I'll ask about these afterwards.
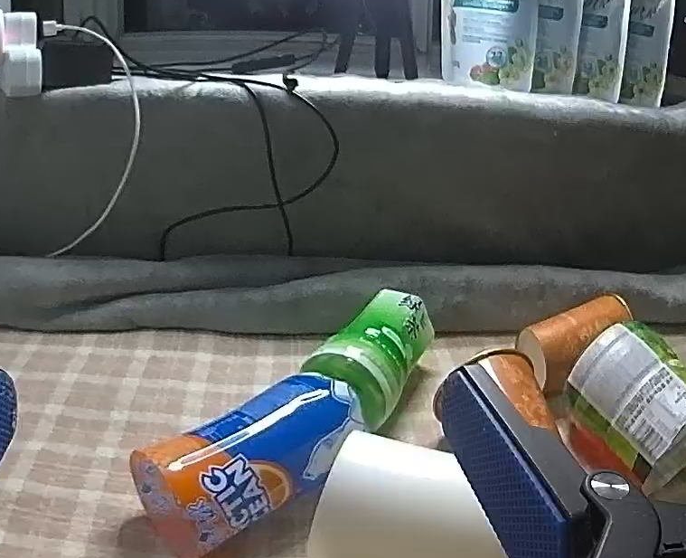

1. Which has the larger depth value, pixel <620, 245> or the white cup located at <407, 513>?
Pixel <620, 245>
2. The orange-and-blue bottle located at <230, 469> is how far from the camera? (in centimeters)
Approx. 25.3 cm
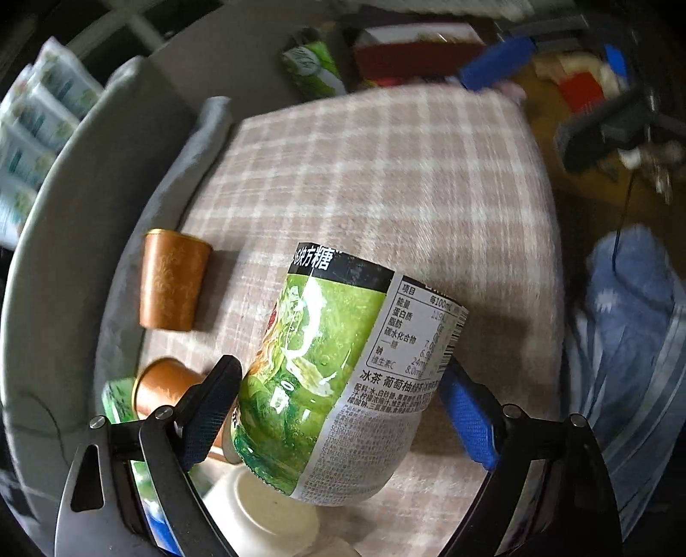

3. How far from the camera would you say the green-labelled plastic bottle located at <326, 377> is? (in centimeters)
Approx. 7.5 cm
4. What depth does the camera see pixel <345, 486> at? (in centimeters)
Approx. 7.5 cm
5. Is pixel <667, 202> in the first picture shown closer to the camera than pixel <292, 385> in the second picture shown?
Nope
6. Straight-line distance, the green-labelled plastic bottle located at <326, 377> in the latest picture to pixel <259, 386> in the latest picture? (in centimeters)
Approx. 2.7 cm
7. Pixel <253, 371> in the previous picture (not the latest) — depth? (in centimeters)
Approx. 41.5 cm
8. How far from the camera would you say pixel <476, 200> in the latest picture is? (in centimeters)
Approx. 16.9 cm
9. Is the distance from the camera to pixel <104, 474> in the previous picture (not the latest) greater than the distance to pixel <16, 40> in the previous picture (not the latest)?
Nope
